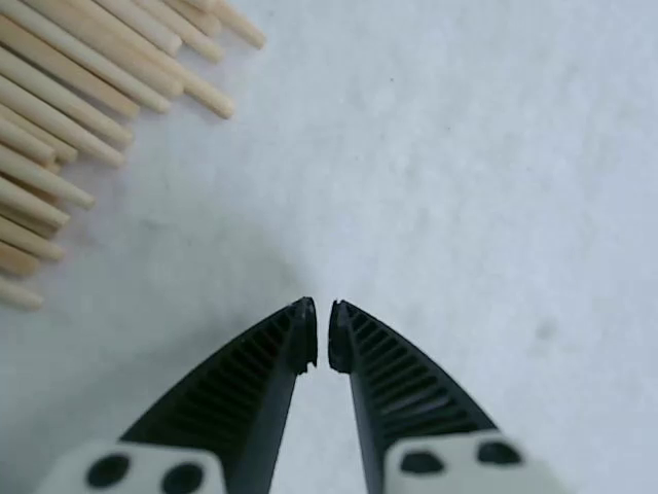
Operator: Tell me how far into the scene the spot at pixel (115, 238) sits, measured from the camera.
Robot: Around 0.128 meters.
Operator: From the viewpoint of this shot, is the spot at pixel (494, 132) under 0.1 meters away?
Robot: no
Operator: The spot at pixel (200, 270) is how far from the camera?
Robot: 0.135 meters, roughly.
